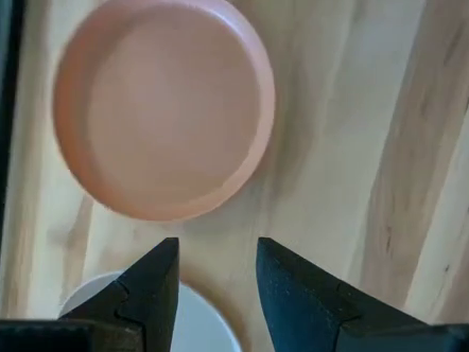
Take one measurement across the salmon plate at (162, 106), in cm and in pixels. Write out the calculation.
Physical span ≈ 18.5 cm
Edge pixels: (53, 110), (274, 110)
Apparent span = 274 − 53 = 221 px
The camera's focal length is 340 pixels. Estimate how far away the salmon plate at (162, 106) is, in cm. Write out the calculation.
Distance = focal length × physical span / apparent span = 340 × 18.5 / 221 = 28.5 cm
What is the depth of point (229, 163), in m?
0.278
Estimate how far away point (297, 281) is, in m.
0.075
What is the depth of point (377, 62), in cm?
24.4
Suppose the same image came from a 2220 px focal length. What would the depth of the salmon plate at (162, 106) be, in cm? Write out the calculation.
Distance = focal length × physical span / apparent span = 2220 × 18.5 / 221 = 185.8 cm
